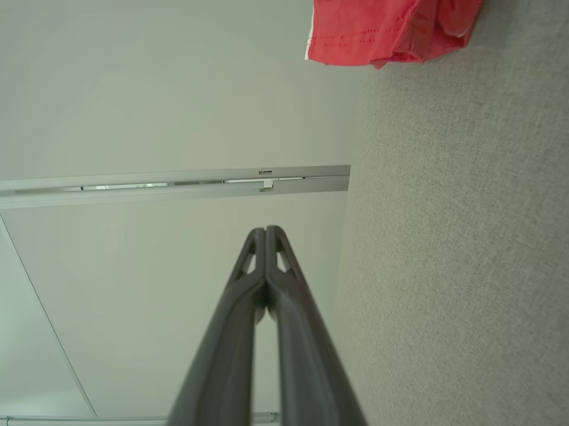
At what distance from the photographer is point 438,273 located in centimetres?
19.6

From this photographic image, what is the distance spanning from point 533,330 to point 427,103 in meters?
0.131

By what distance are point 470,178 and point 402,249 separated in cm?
9.1

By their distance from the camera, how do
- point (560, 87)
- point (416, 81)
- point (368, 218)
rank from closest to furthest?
point (560, 87)
point (416, 81)
point (368, 218)

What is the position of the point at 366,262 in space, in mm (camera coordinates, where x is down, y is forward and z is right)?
(52, 314, 84)

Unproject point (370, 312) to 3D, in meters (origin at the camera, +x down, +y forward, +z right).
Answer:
(0.104, 0.316, 0.089)

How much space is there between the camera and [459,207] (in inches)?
6.72

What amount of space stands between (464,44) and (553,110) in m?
0.063

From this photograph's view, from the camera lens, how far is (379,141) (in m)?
0.255

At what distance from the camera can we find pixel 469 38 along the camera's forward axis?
0.485 feet

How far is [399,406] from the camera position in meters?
0.275

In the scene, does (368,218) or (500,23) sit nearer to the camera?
(500,23)

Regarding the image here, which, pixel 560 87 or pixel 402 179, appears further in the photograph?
pixel 402 179

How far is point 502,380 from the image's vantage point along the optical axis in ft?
0.514

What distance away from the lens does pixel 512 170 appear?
135 mm

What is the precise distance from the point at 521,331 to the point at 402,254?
9.9 cm

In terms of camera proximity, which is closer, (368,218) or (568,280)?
(568,280)

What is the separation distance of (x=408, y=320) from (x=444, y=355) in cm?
4.1

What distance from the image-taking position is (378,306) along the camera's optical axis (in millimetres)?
295

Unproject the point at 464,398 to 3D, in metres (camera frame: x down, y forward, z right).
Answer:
(0.114, 0.185, 0.110)

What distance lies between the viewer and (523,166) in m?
0.130

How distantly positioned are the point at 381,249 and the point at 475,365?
0.117 m

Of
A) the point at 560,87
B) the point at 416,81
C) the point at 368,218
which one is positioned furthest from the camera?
the point at 368,218
